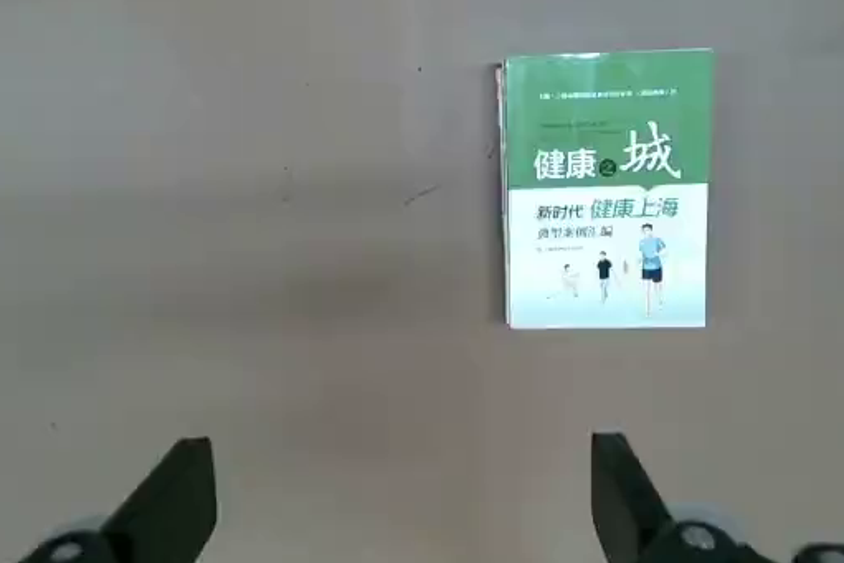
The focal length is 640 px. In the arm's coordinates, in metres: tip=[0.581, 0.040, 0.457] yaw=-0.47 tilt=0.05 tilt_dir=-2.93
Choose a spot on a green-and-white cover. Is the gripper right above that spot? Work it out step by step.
Green-and-white cover: at (603, 132)
Going straight down, the gripper lands at: (453, 202)
Error right in the image ≈ 0.129 m
Error up in the image ≈ 0.064 m
Image right, in the arm's axes = (cos(yaw), sin(yaw)) = (cos(-0.47), sin(-0.47)) = (0.892, -0.453)
Image up, in the arm's axes = (-sin(yaw), cos(yaw)) = (0.453, 0.892)
Move = error right × image right + error up × image up = 0.129 × (0.892, -0.453) + 0.064 × (0.453, 0.892) = (0.144, -0.001) m
Target = tip + move = (0.581, 0.040) + (0.144, -0.001) = (0.725, 0.039) m
Distance to move = √(0.144² + (-0.001)²) = 0.144 m
Lined up (within 0.02 m)? 0.144 ≥ 0.02, so no
